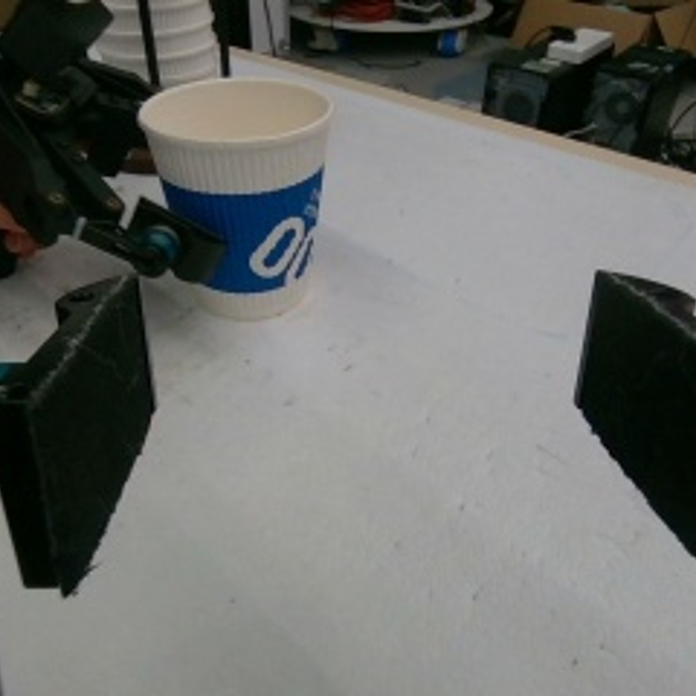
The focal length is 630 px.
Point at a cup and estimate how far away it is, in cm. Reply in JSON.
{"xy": [233, 166], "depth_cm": 24.2}
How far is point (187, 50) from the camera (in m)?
0.399
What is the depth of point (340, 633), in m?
0.186
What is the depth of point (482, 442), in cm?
24.1
